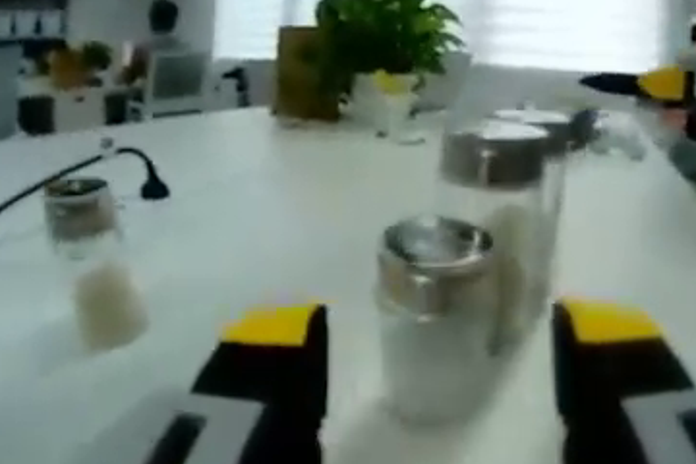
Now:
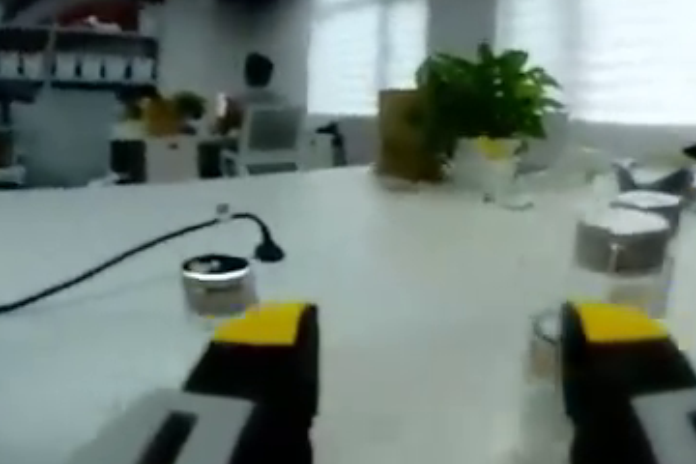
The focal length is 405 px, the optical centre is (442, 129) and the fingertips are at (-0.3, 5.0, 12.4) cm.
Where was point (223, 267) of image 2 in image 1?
[83, 189]
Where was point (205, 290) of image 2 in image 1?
[65, 213]
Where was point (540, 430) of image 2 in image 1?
[399, 366]
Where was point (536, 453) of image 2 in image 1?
[399, 393]
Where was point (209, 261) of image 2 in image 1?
[71, 183]
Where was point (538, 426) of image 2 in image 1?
[396, 361]
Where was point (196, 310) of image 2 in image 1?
[61, 237]
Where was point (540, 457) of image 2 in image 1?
[405, 399]
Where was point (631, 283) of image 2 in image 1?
[507, 202]
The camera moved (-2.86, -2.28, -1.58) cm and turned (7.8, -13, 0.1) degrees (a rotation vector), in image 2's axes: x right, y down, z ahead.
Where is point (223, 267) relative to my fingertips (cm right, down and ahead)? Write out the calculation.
In image 1: (83, 189)
Lens distortion: too large to triangulate
Estimated depth ≈ 19.3 cm
Right of the camera ≈ -12.3 cm
Down from the camera ≈ 7.8 cm
Offset = (right, down, depth) − fingertips = (-12.3, 7.8, 19.3) − (-0.3, 5.0, 12.4) = (-12.0, 2.8, 6.9) cm
Is that point where the fingertips would close? no
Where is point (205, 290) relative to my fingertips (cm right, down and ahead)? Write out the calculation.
In image 1: (65, 213)
Lens distortion: too large to triangulate
Estimated depth ≈ 17.2 cm
Right of the camera ≈ -12.3 cm
Down from the camera ≈ 8.4 cm
Offset = (right, down, depth) − fingertips = (-12.3, 8.4, 17.2) − (-0.3, 5.0, 12.4) = (-12.0, 3.4, 4.8) cm
Is that point where the fingertips would close? no
